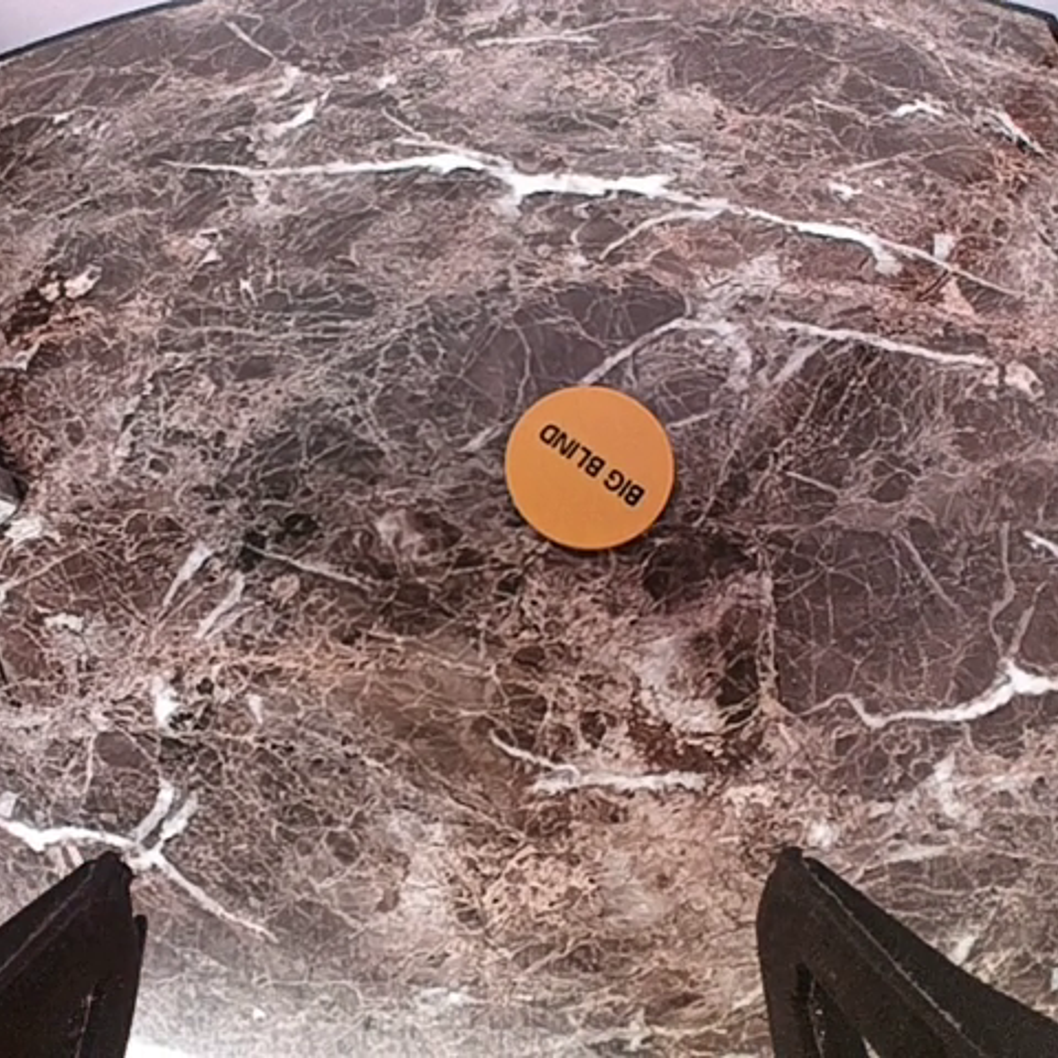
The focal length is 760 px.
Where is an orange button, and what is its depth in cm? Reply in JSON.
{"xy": [587, 452], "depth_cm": 21.5}
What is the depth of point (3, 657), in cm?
22.8
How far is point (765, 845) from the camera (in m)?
0.19
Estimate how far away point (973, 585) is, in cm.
19.4
